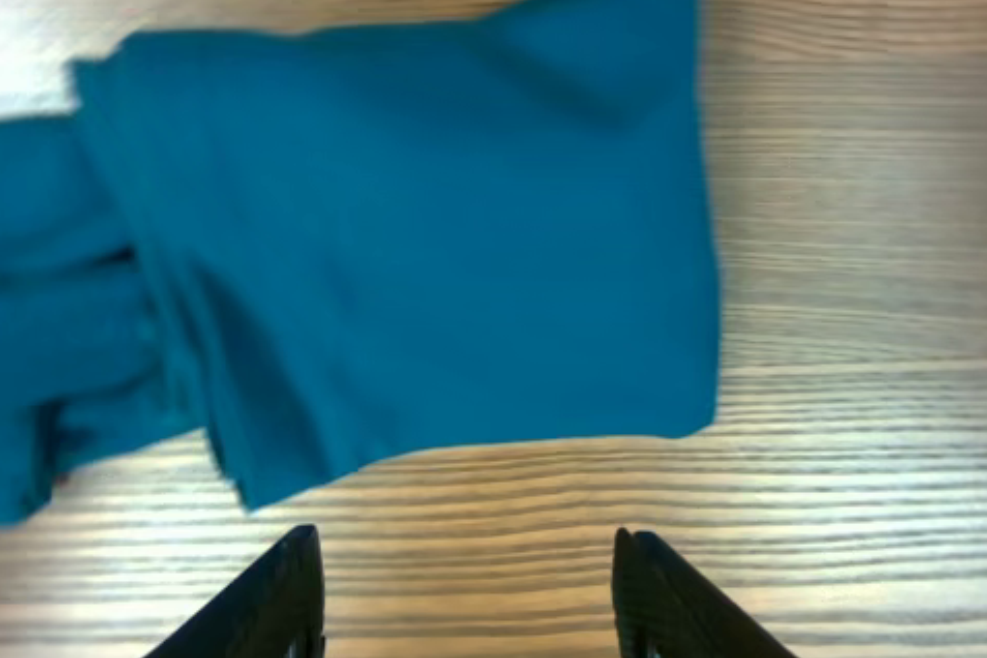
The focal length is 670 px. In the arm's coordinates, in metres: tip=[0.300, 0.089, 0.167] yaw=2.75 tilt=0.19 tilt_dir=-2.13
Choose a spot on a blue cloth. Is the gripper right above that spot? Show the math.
Blue cloth: pixel (340, 251)
Where the gripper would land: (472, 309)
Error right in the picture ≈ -0.047 m
Error up in the picture ≈ 0.022 m
Picture right, in the arm's axes = (cos(yaw), sin(yaw)) = (cos(2.75), sin(2.75)) = (-0.924, 0.382)
Picture up, in the arm's axes = (-sin(yaw), cos(yaw)) = (-0.382, -0.924)
Move = error right × picture right + error up × picture up = -0.047 × (-0.924, 0.382) + 0.022 × (-0.382, -0.924) = (0.035, -0.038) m
Target = tip + move = (0.300, 0.089) + (0.035, -0.038) = (0.335, 0.051) m
Length of the move = √(0.035² + (-0.038)²) = 0.052 m
Lined up (within 0.02 m)? 0.052 ≥ 0.02, so no
